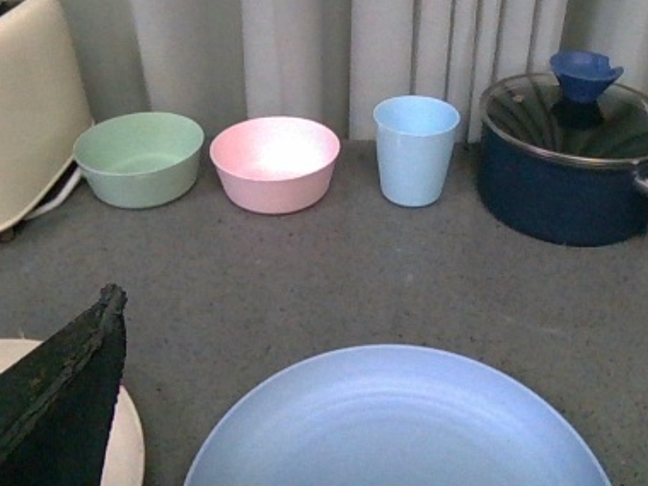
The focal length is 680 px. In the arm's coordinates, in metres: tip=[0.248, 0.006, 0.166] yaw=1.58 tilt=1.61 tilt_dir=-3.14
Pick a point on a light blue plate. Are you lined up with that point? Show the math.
Light blue plate: pixel (374, 456)
Spot straight below the gripper: below the image
Error right in the image ≈ 0.001 m
Error up in the image ≈ 0.185 m
Image right, in the arm's axes = (cos(yaw), sin(yaw)) = (cos(1.58), sin(1.58)) = (-0.009, 1.000)
Image up, in the arm's axes = (-sin(yaw), cos(yaw)) = (-1.000, -0.009)
Move = error right * image right + error up * image up = 0.001 * (-0.009, 1.000) + 0.185 * (-1.000, -0.009) = (-0.185, -0.001) m
Target = tip + move = (0.248, 0.006) + (-0.185, -0.001) = (0.063, 0.005) m
Length of the move = sqrt((-0.185)^2 + (-0.001)^2) = 0.185 m
Lined up (within 0.02 m)? 0.185 >= 0.02, so no
